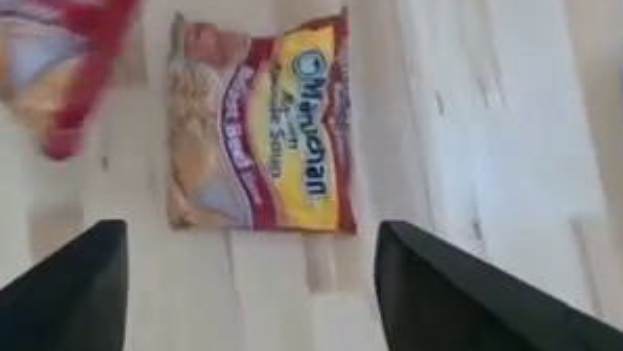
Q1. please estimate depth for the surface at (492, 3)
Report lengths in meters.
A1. 0.442

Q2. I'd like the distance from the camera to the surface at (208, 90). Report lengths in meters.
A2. 0.397

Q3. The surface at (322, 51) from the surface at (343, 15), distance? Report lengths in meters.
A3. 0.028

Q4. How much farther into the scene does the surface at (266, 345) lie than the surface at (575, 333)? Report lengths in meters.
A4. 0.341

